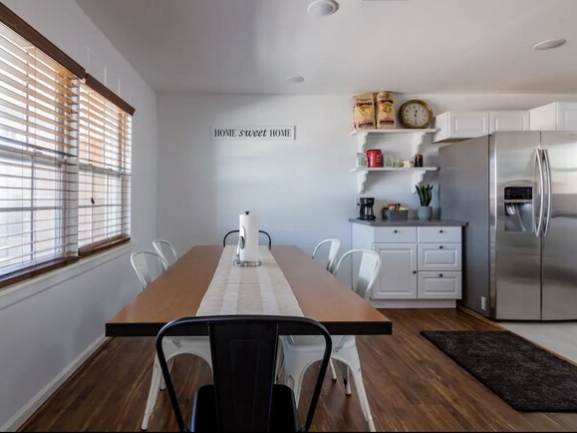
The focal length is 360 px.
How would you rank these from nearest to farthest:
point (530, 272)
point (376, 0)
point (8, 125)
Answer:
point (8, 125) → point (376, 0) → point (530, 272)

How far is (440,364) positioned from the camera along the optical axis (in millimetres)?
2504

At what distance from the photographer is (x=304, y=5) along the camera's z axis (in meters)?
2.34

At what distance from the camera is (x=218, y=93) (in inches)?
164

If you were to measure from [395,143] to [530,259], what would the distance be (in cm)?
186

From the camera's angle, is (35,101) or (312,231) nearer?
(35,101)

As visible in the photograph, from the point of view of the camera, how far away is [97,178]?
109 inches

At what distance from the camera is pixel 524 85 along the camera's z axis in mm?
3972

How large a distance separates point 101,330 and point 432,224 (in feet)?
10.4

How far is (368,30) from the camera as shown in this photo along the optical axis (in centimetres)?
268

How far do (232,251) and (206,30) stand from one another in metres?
1.66

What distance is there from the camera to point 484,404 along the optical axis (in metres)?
1.94

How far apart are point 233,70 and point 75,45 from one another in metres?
1.48

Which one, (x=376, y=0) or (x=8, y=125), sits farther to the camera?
(x=376, y=0)

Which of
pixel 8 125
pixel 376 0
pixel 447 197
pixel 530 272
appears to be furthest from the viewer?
pixel 447 197

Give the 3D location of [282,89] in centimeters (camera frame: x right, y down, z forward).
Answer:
(-7, -144, 405)

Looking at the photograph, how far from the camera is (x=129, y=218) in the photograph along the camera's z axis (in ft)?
11.1

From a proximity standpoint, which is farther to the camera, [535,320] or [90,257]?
[535,320]

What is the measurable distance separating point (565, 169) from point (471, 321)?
1635mm

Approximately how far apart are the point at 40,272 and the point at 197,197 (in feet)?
8.02

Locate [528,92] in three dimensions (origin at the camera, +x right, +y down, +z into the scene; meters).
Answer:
(2.78, -1.44, 4.22)

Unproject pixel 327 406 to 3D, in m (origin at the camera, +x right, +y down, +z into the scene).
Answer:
(0.16, 0.80, 1.51)

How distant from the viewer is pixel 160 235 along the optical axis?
424cm
